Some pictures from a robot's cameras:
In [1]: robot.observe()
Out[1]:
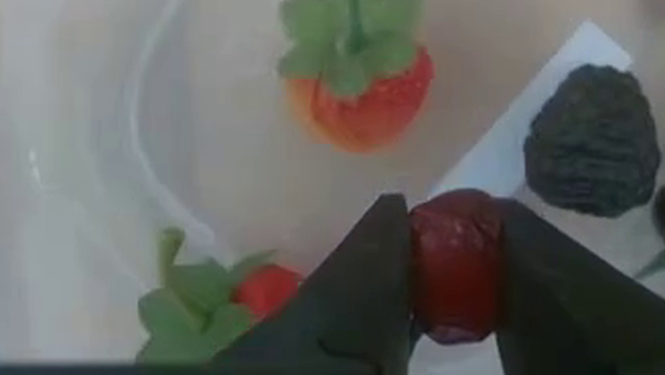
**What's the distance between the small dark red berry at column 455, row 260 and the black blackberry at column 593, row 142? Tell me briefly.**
Around 4.2 cm, point to point.

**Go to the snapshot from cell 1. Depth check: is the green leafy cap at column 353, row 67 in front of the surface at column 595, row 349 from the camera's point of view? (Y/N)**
N.

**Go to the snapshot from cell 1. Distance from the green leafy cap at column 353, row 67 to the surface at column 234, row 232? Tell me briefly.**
Roughly 5.0 cm.

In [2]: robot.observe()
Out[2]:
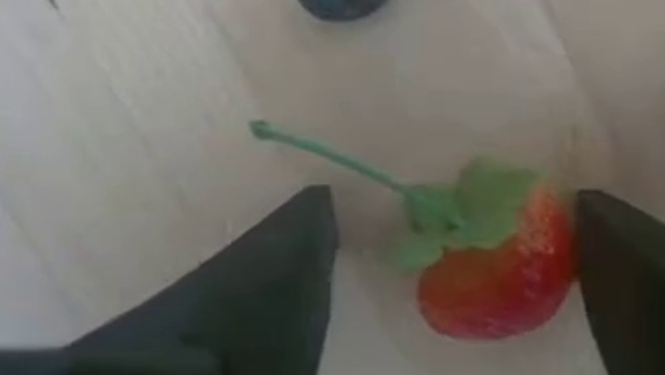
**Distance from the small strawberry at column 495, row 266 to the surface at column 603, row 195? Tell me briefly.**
About 2.3 cm.

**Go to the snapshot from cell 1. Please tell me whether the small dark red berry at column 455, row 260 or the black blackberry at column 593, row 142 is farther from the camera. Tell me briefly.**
My answer is the black blackberry.

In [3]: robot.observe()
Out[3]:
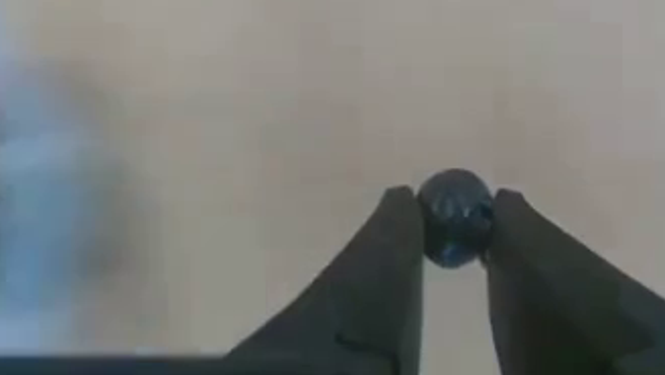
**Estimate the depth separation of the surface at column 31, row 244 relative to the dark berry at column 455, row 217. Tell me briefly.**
Roughly 11.2 cm.

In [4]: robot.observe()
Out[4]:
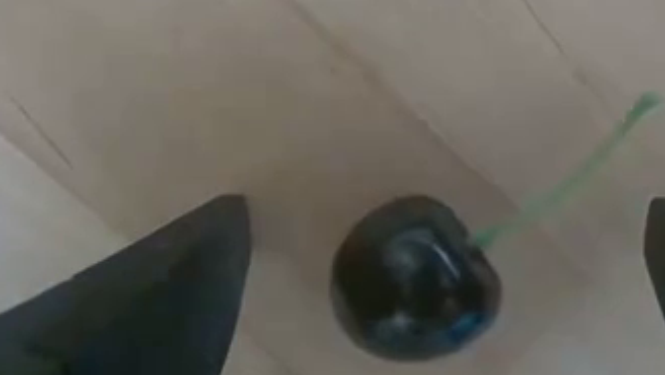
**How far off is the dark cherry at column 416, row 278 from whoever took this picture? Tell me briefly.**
That's 10.5 cm.

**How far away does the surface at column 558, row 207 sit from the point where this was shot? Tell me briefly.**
It's about 12.1 cm away.

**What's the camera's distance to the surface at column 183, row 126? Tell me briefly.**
It's about 12.3 cm away.

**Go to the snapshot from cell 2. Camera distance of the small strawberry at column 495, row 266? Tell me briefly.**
9.5 cm.

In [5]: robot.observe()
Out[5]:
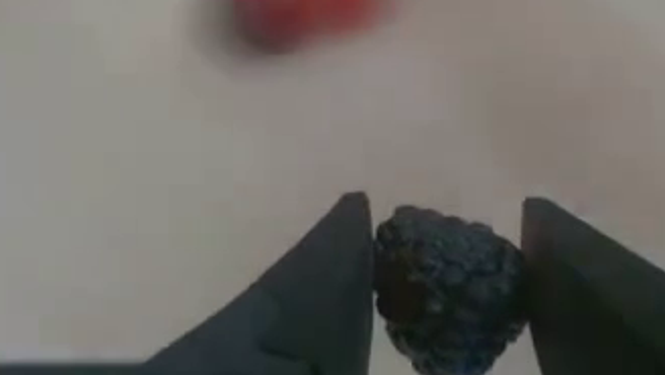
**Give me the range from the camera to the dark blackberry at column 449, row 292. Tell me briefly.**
Roughly 9.8 cm.

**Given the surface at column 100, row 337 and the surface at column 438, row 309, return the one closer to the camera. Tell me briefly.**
the surface at column 438, row 309

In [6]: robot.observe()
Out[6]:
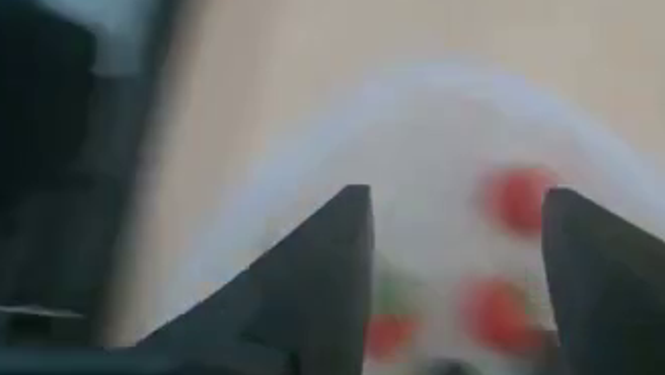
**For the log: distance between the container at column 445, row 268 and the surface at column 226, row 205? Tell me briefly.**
Just about 10.0 cm.

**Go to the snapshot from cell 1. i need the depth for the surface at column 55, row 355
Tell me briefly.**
Looks like 17.4 cm.

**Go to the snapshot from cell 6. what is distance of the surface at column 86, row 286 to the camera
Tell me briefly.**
The surface at column 86, row 286 sits about 29.2 cm away.

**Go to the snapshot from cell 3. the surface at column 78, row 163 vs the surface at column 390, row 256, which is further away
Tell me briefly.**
My answer is the surface at column 78, row 163.

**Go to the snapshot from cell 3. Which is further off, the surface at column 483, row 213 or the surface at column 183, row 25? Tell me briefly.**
The farther one is the surface at column 183, row 25.

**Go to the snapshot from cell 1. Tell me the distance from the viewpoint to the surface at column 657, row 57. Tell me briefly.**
Roughly 12.2 cm from the viewpoint.

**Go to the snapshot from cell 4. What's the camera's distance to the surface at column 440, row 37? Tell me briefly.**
Looks like 11.8 cm.

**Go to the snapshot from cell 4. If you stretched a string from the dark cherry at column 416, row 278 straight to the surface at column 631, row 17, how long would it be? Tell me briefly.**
I'd say 6.2 cm.

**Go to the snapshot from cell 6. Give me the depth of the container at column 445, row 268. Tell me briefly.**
I'd estimate 25.2 cm.

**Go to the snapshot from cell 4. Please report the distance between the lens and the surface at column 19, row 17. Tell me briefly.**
Roughly 12.2 cm from the viewpoint.

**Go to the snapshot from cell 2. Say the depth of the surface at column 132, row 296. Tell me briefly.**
I'd estimate 11.8 cm.

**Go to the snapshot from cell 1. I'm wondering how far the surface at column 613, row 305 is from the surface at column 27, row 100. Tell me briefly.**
About 14.4 cm.

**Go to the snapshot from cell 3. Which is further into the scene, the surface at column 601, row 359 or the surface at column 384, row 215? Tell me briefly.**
The surface at column 384, row 215, I'd say.

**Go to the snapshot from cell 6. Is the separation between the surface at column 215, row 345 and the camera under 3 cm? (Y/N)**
N.

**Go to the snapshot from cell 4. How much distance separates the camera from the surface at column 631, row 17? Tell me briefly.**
It's roughly 11.5 cm from the lens.

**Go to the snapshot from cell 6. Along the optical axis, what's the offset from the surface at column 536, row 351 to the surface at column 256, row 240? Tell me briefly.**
It's 5.0 cm farther away.

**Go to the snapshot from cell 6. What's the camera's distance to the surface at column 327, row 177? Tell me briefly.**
28.0 cm, roughly.

